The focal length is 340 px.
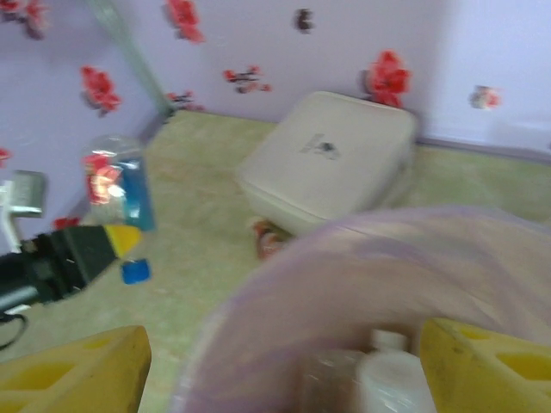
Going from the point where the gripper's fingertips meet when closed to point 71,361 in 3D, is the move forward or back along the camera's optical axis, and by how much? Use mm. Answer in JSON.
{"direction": "back", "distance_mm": 22}

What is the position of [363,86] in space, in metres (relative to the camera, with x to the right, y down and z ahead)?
(0.156, -0.219, 0.607)

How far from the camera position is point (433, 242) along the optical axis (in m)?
0.22

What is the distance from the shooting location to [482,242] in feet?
0.66

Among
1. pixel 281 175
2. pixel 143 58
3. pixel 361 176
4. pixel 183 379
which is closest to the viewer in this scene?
pixel 183 379

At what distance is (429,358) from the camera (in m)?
0.09

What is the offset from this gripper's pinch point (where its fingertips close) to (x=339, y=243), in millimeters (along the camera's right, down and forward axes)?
(40, -12, 132)

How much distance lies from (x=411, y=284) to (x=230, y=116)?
0.68m

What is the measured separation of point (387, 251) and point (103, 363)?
20.7 centimetres

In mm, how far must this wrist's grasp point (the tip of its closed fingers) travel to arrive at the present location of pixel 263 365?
185

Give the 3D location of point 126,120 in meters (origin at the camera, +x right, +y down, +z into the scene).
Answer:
(-0.389, -0.222, 0.859)

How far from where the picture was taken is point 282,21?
1.895ft

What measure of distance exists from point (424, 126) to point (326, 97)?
0.19m

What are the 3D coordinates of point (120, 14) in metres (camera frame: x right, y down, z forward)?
(-0.353, -0.432, 0.742)

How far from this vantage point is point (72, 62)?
28.15 inches

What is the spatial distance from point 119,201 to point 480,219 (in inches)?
13.34

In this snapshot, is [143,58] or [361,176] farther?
[143,58]

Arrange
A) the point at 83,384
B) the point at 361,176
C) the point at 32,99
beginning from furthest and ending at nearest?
the point at 32,99, the point at 361,176, the point at 83,384

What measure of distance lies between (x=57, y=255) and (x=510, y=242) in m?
0.35

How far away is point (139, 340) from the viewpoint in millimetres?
89

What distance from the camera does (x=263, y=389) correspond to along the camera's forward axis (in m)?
0.26

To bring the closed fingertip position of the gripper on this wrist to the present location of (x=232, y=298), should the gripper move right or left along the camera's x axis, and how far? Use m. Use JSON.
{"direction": "left", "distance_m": 0.030}

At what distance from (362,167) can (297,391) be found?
0.33m

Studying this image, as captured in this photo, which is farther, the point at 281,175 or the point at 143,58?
the point at 143,58

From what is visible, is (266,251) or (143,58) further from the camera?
(143,58)

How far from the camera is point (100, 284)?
0.62 meters

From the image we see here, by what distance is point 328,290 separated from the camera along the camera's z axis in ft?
0.89
